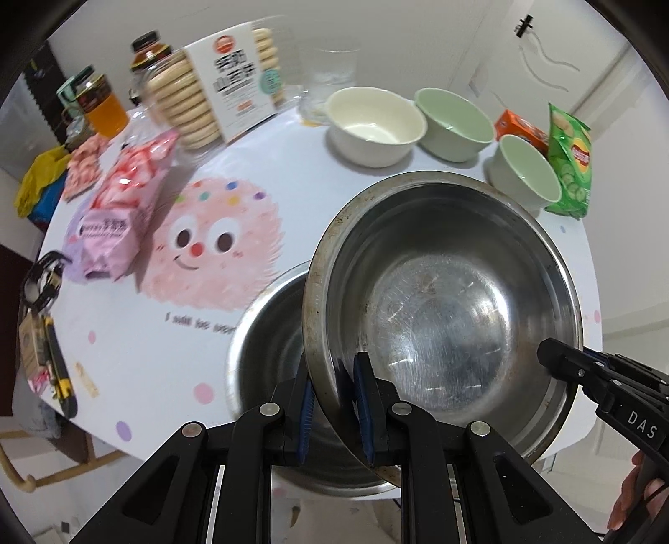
Operator: How far does the worktop located at <125, 334> lie from the point of view of this shot in cm?
Robot: 20.8 cm
Operator: the depth at the steel bowl located at <443, 317> in cm?
Robot: 15.9 cm
Operator: Find the difference in distance from the camera, the cream bowl located at <376, 125> versus the spot at <359, 381>. Measure in cm.
Robot: 20.1 cm
Operator: Does the spot at <185, 379> or the spot at <353, 153> sit farther from the camera?
Robot: the spot at <353, 153>
Operator: Which is the closer of the two, the spot at <282, 98> or the spot at <397, 89>?
Robot: the spot at <282, 98>
Operator: Determine the distance from the worktop located at <125, 334> to the spot at <397, 89>. Measure in cm.
Robot: 103.3 cm
